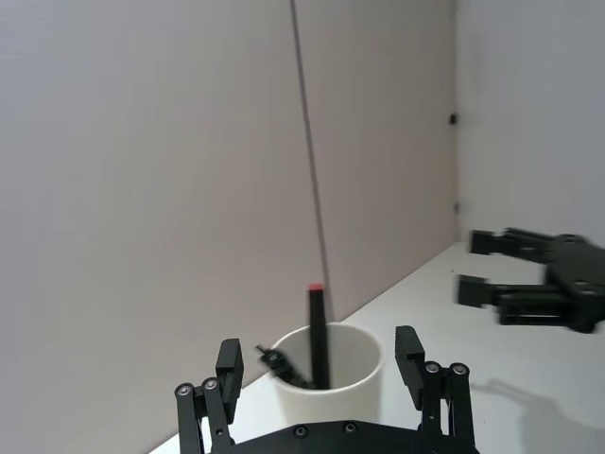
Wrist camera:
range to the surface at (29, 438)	0.279 m
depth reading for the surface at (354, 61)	0.495 m
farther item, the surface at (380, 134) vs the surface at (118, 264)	the surface at (380, 134)
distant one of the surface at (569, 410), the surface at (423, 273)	the surface at (423, 273)
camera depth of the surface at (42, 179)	0.270 m
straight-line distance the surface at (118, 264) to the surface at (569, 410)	0.417 m
